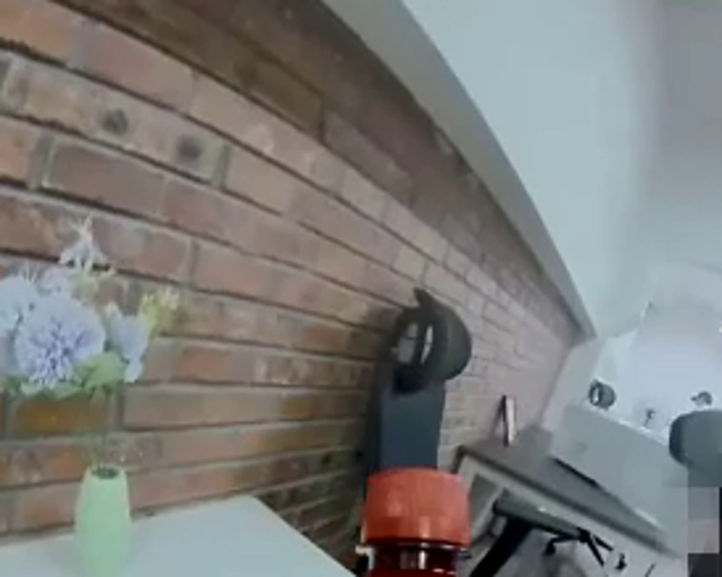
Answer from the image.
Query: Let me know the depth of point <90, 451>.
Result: Estimated at 38.9 cm.
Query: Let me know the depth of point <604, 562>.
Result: Estimated at 183.8 cm.
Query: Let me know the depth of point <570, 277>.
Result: Estimated at 129.2 cm.
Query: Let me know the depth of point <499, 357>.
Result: Estimated at 132.3 cm.
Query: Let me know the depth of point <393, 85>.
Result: Estimated at 65.4 cm.
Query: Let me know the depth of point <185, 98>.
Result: Estimated at 42.5 cm.
